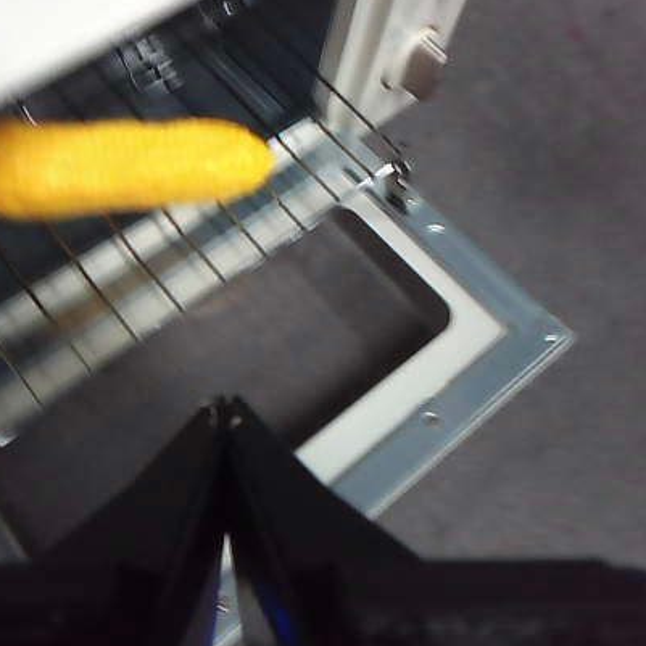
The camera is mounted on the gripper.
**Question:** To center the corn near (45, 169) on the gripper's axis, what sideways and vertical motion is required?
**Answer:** 0.069 metres left and 0.011 metres up

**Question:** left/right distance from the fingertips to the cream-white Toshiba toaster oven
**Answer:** 0.062 metres left

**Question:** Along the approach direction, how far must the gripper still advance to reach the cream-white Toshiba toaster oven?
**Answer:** approximately 0.248 metres

